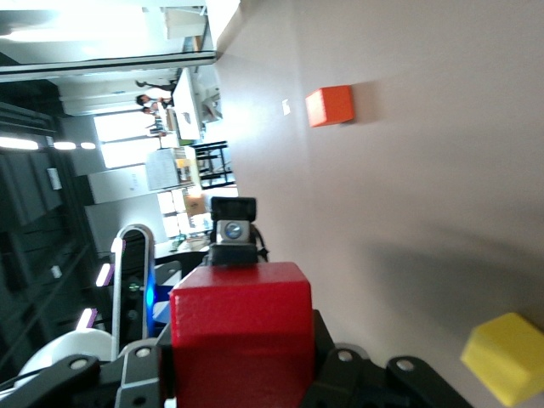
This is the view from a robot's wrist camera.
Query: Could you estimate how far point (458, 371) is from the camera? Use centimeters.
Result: ~38.7 cm.
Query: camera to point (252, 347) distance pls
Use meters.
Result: ~0.113 m.
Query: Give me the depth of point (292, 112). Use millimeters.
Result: ~689 mm.
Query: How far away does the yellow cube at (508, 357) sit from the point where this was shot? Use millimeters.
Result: ~265 mm.
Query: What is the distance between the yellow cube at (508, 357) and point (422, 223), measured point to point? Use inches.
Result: ~6.5 in.
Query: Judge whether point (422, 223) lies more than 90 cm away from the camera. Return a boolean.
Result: False
